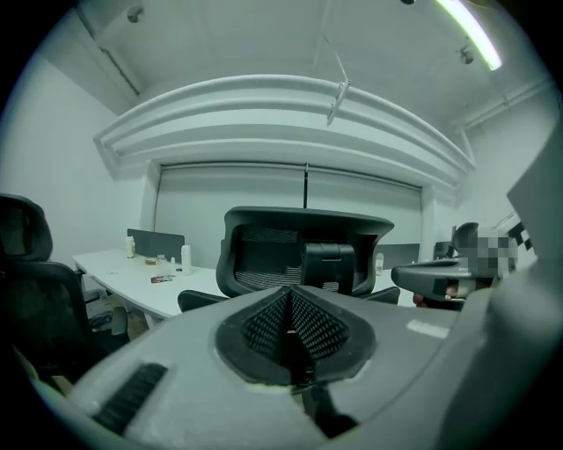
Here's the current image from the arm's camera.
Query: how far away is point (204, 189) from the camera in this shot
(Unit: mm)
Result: The depth is 1212 mm.
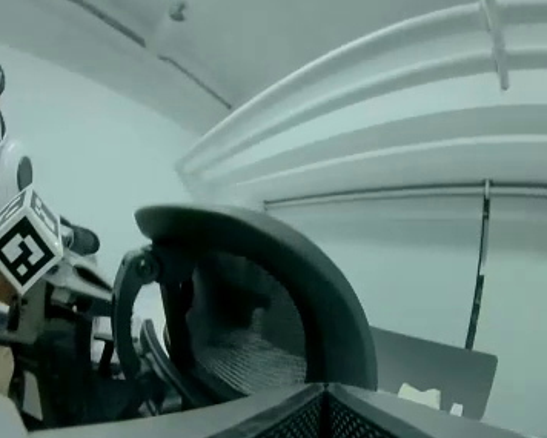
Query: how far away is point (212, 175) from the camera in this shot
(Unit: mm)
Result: The depth is 2450 mm.
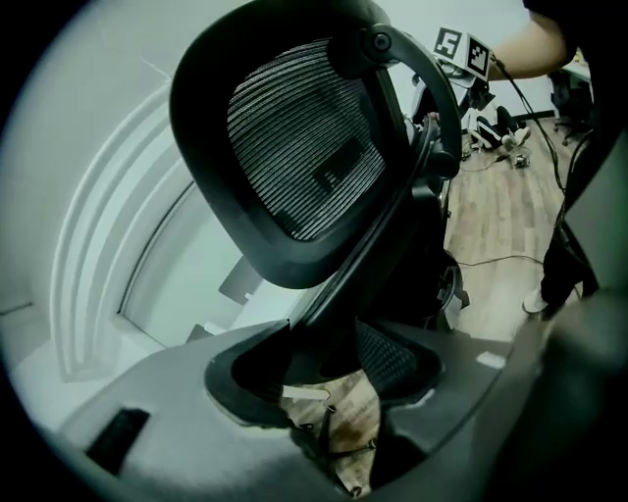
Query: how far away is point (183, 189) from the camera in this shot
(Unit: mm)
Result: The depth is 963 mm.
